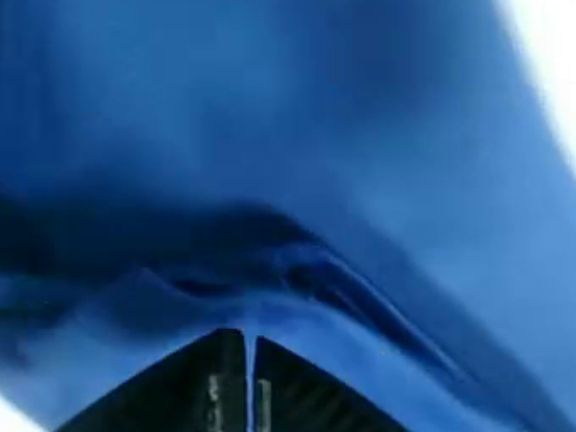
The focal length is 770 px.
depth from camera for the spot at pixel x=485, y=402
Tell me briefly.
0.157 m or so.
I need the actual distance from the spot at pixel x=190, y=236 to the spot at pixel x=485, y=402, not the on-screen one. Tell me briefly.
Estimated: 0.069 m.
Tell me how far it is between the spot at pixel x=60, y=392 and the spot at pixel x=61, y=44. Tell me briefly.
Roughly 0.069 m in a straight line.
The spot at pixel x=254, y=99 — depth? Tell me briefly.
The camera is 0.131 m from the spot at pixel x=254, y=99.
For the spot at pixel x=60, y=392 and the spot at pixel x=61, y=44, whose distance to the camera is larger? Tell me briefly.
The more distant is the spot at pixel x=60, y=392.
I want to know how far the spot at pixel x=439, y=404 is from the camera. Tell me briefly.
Looks like 0.156 m.
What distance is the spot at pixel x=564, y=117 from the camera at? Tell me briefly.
I'd estimate 0.141 m.
